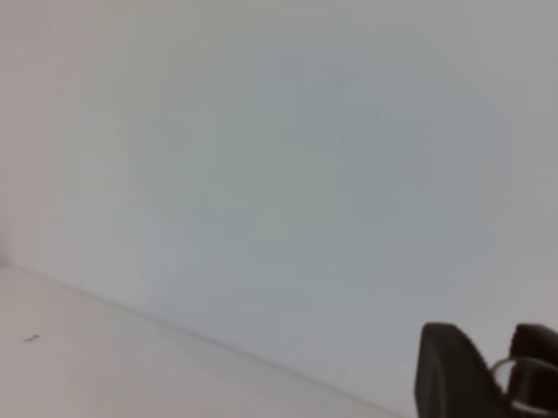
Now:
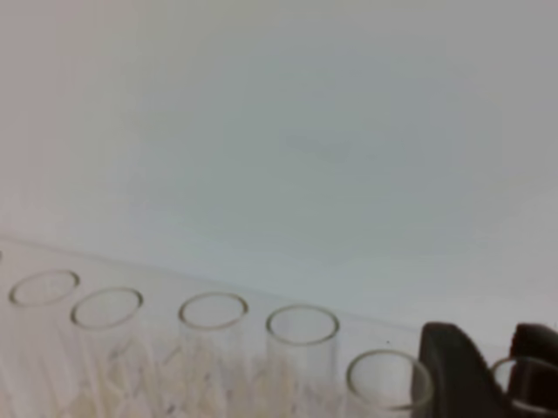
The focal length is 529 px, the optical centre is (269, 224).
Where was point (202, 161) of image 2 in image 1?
[261, 261]
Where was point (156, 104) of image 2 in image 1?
[223, 209]
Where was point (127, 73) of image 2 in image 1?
[199, 181]
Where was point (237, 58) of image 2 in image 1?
[295, 182]
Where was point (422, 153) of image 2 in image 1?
[464, 286]
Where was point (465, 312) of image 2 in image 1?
out of view
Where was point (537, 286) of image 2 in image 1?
out of view
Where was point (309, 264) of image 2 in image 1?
[355, 363]
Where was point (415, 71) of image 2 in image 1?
[458, 216]
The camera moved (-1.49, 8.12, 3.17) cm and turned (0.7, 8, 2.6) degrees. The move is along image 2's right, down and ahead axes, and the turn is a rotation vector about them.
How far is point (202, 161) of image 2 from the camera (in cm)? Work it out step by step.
In image 1: (261, 261)
Lens distortion: small
With the camera's turn undone = (261, 261) rotated by (-0.7, -8, -2.6) degrees = (188, 270)
Parallax in y = 270 − 161 = 109 px
Pixels from centre = 270 − 224 = 46 px
Depth = (focal length × move down − pixels from centre × move ahead) / parallax = (529 × 8.12 − 46 × 3.17) / 109 = (4295.48 − 145.82) / 109 = 4149.66 / 109 = 38.1 cm
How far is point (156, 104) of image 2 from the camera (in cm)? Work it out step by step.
In image 1: (223, 209)
Lens distortion: small
With the camera's turn undone = (223, 209) rotated by (-0.7, -8, -2.6) degrees = (147, 219)
Parallax in y = 219 − 104 = 115 px
Pixels from centre = 219 − 224 = -5 px
Depth = (focal length × move down − pixels from centre × move ahead) / parallax = (529 × 8.12 − (-5) × 3.17) / 115 = (4295.48 − (-15.85)) / 115 = 4311.33 / 115 = 37.5 cm
